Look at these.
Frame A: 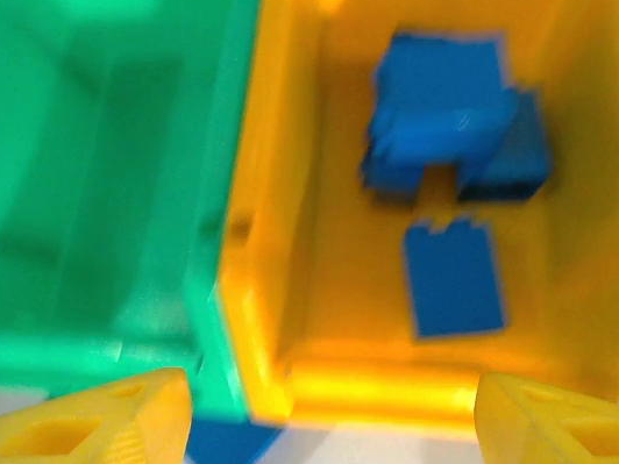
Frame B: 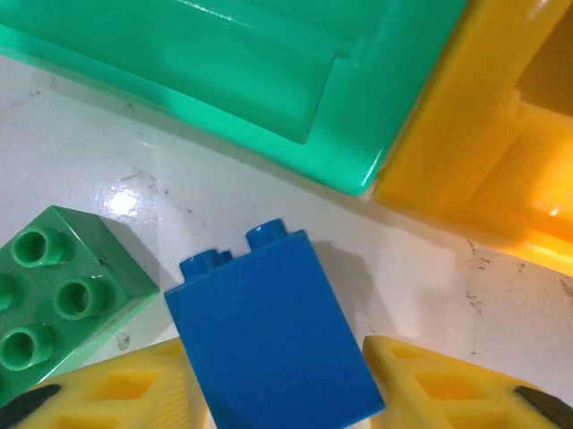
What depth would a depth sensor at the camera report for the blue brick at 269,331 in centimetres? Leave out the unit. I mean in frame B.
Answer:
6.8
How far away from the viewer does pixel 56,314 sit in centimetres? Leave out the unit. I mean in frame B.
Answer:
8.0
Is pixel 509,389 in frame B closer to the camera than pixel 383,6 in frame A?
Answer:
yep
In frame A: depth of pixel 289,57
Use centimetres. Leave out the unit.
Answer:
14.5
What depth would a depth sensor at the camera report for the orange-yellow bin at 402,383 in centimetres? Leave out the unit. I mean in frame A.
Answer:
14.3
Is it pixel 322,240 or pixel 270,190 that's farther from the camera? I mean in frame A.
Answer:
pixel 322,240
